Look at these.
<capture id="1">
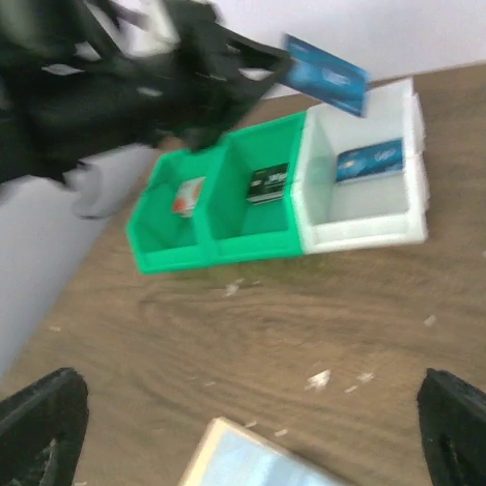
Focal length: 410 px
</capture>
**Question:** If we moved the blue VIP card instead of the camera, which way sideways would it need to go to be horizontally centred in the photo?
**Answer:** Left

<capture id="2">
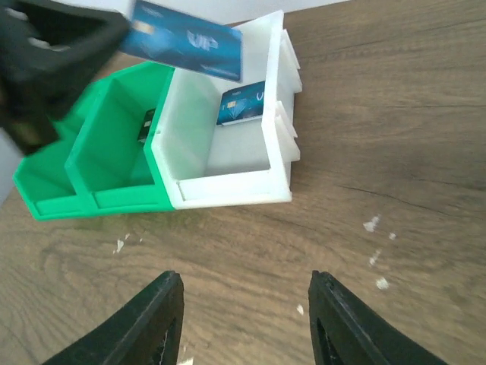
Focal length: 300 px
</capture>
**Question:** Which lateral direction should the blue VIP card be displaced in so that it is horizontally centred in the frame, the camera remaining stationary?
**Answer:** Right

